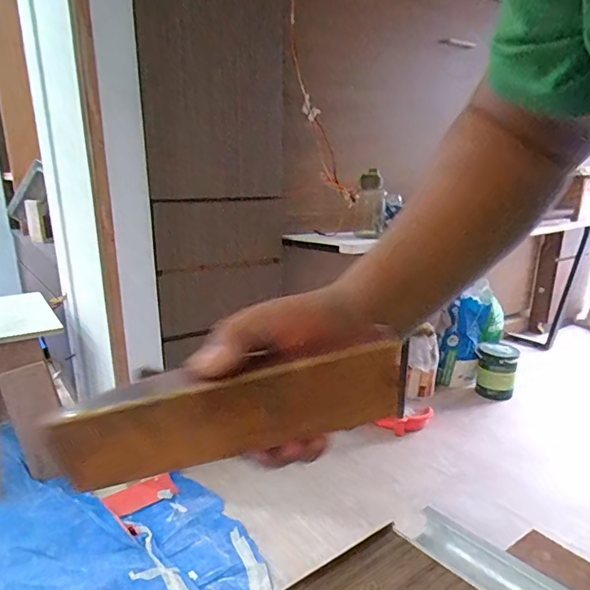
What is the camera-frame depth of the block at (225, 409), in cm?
26.4
